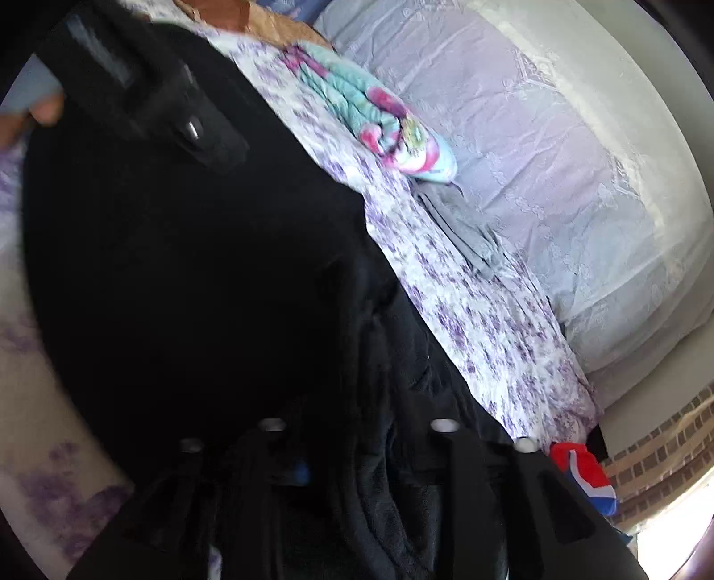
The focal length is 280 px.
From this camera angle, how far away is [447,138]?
722 millimetres

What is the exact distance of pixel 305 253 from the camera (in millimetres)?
159

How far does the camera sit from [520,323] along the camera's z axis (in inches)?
24.92

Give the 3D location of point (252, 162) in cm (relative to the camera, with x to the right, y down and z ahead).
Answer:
(-7.0, -9.4, 15.5)

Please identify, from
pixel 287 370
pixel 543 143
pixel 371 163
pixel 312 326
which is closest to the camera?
pixel 287 370

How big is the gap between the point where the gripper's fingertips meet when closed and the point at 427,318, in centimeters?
16.0

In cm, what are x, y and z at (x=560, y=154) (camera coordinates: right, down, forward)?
(62.4, -46.0, 57.9)

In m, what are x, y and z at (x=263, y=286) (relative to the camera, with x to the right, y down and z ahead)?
(-0.046, -0.008, 0.128)

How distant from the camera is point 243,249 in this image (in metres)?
0.127

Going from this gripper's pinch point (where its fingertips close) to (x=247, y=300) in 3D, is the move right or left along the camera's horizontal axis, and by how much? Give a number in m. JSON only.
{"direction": "left", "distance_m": 0.051}

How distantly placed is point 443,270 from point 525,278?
0.449 meters

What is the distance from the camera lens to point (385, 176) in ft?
1.399

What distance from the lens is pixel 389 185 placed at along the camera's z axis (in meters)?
0.428

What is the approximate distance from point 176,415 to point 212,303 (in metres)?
0.049

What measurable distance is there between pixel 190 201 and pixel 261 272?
5.4cm

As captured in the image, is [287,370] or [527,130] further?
[527,130]

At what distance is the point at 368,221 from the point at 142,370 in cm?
25.5

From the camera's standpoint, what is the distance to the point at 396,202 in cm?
41.3

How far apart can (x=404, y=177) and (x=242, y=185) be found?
1.553 ft

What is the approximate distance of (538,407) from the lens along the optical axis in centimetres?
54.2

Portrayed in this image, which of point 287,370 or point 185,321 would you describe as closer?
point 185,321

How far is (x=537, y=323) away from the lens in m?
0.647

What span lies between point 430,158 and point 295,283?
52.2cm

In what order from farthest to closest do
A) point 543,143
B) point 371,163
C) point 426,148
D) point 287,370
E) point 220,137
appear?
point 543,143 > point 426,148 > point 371,163 > point 287,370 > point 220,137

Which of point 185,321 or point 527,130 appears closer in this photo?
point 185,321

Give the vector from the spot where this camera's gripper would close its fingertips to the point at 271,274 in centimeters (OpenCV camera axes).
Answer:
(-4.5, -5.2, 0.5)

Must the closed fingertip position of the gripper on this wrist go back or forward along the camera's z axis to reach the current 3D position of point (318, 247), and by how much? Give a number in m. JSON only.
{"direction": "forward", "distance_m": 0.040}
